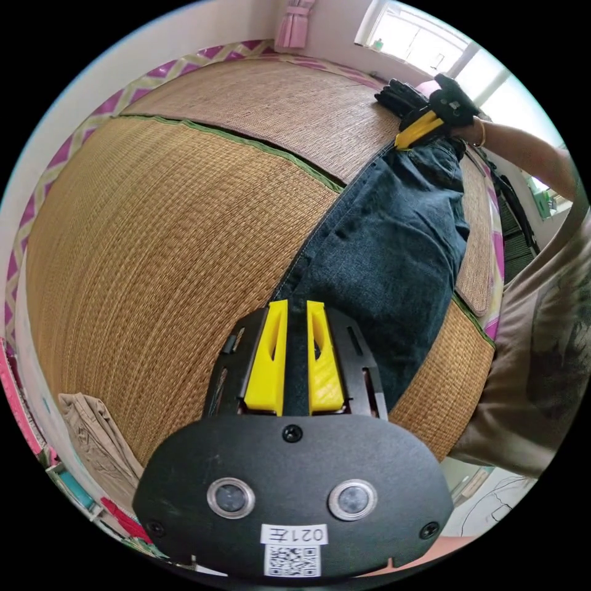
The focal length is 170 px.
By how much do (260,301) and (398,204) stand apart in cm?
32.7

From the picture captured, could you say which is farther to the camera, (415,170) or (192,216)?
(415,170)

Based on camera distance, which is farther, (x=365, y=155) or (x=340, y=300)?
(x=365, y=155)

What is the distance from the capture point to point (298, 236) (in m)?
0.268

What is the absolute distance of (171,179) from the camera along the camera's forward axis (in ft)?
0.833

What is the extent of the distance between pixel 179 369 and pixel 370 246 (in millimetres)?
366

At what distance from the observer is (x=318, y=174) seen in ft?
0.961

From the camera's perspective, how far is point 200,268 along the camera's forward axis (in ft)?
0.800

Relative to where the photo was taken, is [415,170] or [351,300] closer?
[351,300]

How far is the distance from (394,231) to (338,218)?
10.3 centimetres

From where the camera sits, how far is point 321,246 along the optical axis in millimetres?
261

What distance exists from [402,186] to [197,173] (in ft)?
1.461

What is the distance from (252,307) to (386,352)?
8.23 inches

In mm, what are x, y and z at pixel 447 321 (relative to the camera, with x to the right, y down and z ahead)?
(321, 45, 287)

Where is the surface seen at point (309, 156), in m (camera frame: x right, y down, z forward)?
(0.027, -0.311, 0.299)

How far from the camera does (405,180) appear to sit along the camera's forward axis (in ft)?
1.009

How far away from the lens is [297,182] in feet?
0.929

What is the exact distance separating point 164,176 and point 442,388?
76.9 cm

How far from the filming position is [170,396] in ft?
0.710

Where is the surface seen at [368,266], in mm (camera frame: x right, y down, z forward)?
(112, -54, 255)

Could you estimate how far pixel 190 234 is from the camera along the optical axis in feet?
0.811
